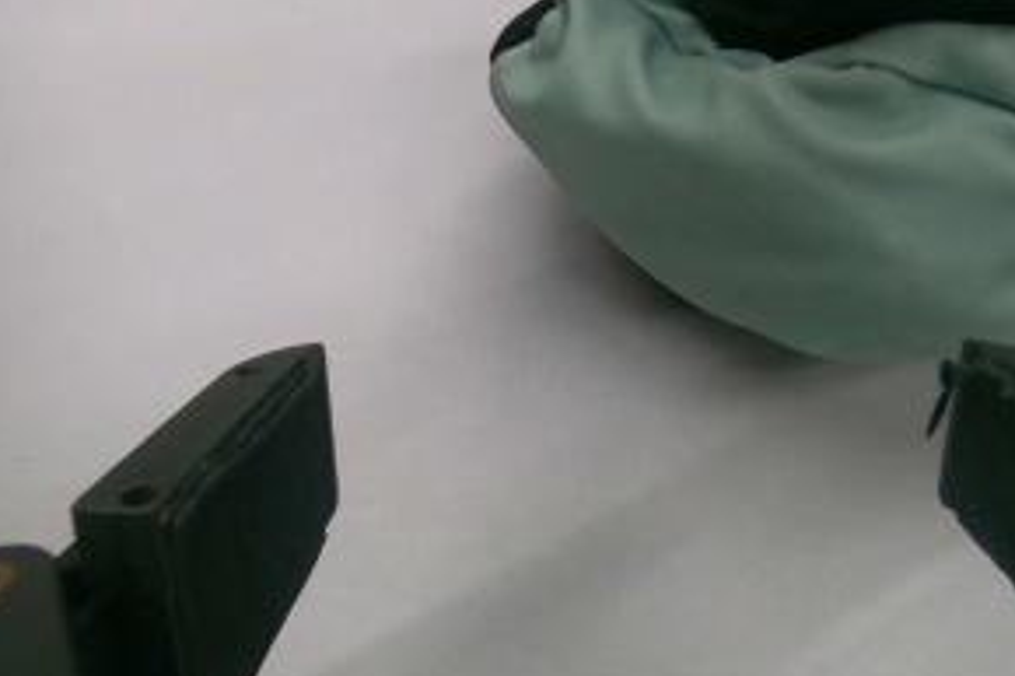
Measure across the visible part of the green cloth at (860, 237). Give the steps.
Physical span ≈ 5.9 cm
Endpoints: (835, 355), (907, 27)
Span in the image = √((907 - 835)² + (355 - 27)²) = 336 px
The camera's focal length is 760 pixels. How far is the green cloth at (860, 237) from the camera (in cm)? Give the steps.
Depth = focal length · physical span / span in the image = 760 · 5.9 / 336 = 13.3 cm
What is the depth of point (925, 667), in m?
0.138
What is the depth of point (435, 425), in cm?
16.6
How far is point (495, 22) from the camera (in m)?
0.269
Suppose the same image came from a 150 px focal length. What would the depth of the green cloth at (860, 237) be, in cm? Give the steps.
Depth = focal length · physical span / span in the image = 150 · 5.9 / 336 = 2.6 cm
